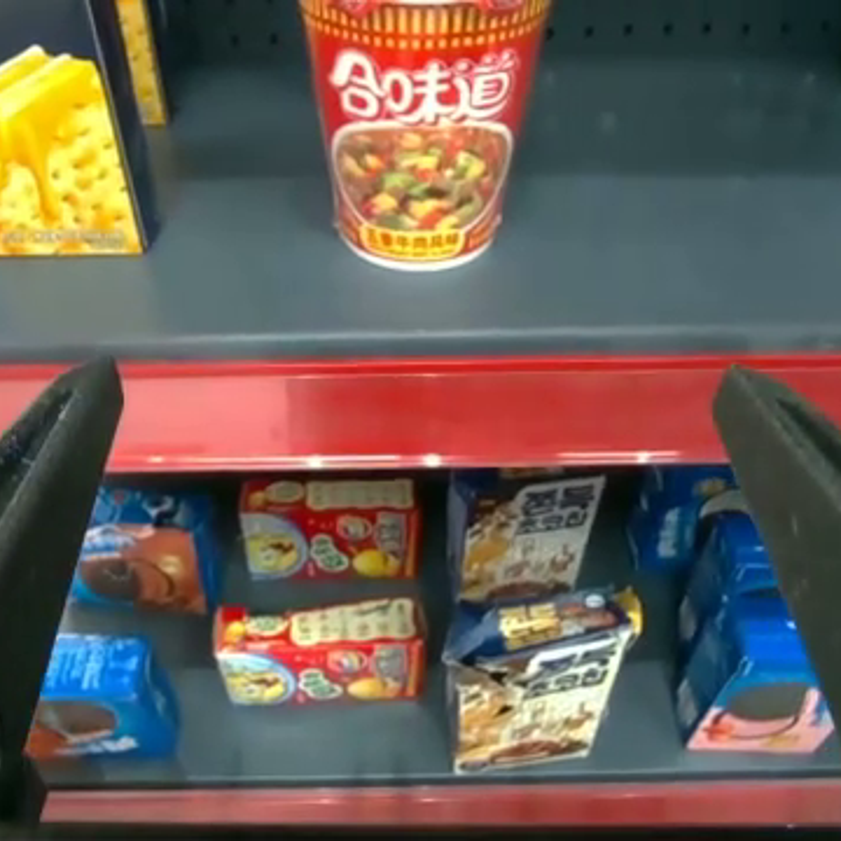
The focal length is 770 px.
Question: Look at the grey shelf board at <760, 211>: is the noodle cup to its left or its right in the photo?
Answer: left

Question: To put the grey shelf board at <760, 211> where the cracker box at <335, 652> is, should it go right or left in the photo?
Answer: left

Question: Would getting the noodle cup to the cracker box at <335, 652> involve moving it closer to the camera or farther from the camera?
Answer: farther

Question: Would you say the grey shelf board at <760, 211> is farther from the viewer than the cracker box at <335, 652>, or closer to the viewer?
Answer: closer

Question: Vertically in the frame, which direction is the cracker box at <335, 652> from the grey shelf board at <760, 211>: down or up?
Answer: down

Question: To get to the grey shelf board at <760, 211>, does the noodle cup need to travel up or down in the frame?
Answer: down

